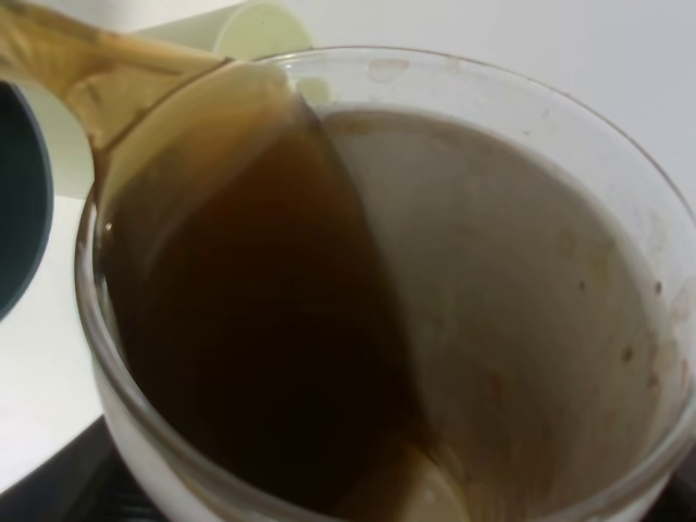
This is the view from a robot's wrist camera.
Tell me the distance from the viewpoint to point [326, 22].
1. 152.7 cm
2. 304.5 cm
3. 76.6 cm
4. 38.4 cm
4
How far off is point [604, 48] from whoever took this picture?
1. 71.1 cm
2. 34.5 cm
2
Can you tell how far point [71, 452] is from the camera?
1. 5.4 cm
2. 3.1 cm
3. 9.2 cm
3
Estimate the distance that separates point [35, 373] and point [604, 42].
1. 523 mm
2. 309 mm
2
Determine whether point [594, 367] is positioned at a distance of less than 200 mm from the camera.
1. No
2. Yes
2
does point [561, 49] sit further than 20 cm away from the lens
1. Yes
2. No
1
